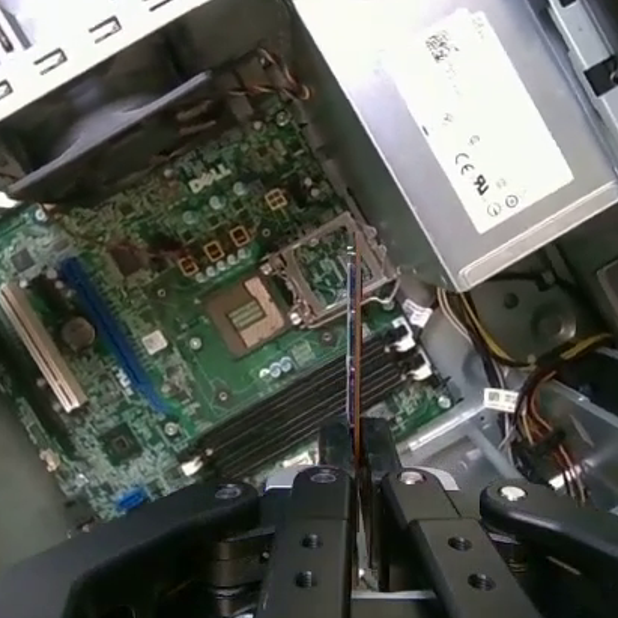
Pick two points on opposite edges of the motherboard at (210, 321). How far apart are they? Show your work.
True size ≈ 24.8 cm
Edges: (15, 411), (379, 245)
Size in pixels = √((379 − 15)² + (411 − 245)²) = 400 px
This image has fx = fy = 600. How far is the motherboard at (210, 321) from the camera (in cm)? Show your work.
Distance = focal length × true size / size in pixels = 600 × 24.8 / 400 = 37.2 cm
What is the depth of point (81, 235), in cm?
36.3
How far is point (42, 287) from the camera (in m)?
0.362
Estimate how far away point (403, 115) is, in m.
0.223
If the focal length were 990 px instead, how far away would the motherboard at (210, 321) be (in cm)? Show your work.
Distance = focal length × true size / size in pixels = 990 × 24.8 / 400 = 61.4 cm
